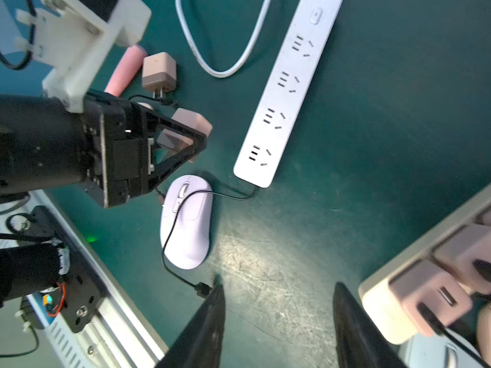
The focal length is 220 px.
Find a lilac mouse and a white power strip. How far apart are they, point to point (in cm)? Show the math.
Lilac mouse: at (185, 226), depth ≈ 25.6 cm
White power strip: at (286, 87), depth ≈ 24.7 cm
Gap across the image ≈ 19.3 cm
Depth gap = 25.6 - 24.7 = 0.9 cm
Distance = √(gap across the image² + depth gap²) = √(19.3² + 0.9²) = 19.3 cm
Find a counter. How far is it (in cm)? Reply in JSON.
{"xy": [400, 130], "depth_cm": 23.7}
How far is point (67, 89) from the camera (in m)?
0.13
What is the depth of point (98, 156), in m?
0.14
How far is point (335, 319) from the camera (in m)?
0.09
